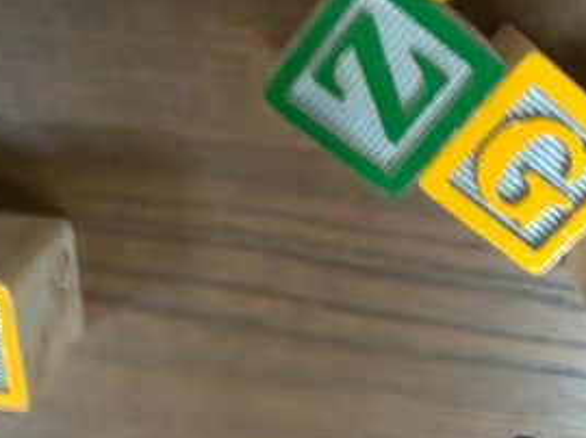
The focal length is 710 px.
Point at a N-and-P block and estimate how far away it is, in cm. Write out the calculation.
Pixel: (391, 70)
Edge pixels: (311, 20), (455, 131)
Size in the image = sqrt((455 - 311)^2 + (131 - 20)^2) = 182 px
Actual size: about 3.0 cm
Depth = focal length * actual size / size in the image = 710 * 3.0 / 182 = 11.7 cm
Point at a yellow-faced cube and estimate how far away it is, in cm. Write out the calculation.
Pixel: (541, 163)
Edge pixels: (468, 225), (582, 91)
Size in the image = sqrt((582 - 468)^2 + (225 - 91)^2) = 176 px
Actual size: about 3.0 cm
Depth = focal length * actual size / size in the image = 710 * 3.0 / 176 = 12.1 cm
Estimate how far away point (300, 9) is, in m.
0.140
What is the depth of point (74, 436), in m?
0.187
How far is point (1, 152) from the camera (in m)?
0.153
